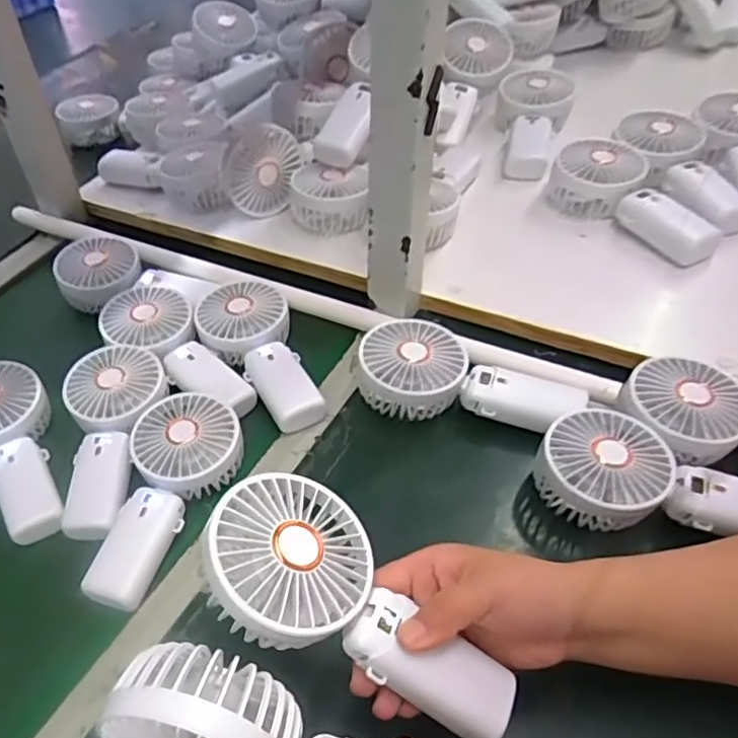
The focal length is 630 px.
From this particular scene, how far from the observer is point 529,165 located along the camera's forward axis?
2.500ft

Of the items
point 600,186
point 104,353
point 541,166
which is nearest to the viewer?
point 104,353

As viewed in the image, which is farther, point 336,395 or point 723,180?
point 723,180

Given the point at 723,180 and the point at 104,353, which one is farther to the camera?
the point at 723,180

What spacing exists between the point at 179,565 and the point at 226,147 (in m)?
0.47

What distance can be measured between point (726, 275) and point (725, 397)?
18.7cm

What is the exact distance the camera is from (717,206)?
669 mm

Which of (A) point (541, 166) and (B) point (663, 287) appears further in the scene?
(A) point (541, 166)

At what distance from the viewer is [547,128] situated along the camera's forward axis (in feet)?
2.65

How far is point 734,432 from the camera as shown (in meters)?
0.49

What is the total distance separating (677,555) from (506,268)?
37.4 centimetres

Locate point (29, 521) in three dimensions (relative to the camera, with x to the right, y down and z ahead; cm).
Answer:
(-26.3, 11.7, 44.0)

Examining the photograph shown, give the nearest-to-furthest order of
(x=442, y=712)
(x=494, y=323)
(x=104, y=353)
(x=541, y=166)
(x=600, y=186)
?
1. (x=442, y=712)
2. (x=104, y=353)
3. (x=494, y=323)
4. (x=600, y=186)
5. (x=541, y=166)

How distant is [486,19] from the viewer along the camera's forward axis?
0.87 m

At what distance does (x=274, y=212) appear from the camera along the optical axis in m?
0.70

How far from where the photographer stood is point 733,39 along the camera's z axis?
991 millimetres

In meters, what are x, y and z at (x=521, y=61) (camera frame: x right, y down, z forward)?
(0.181, -0.371, 0.938)

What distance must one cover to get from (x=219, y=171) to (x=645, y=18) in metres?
0.61

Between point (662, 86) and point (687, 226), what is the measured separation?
0.43 metres

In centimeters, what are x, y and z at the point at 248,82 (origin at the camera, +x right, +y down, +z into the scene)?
(-15.8, -33.7, 85.2)

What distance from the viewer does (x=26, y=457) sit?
48.1 cm

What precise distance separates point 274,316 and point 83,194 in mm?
344

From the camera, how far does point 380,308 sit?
2.003ft
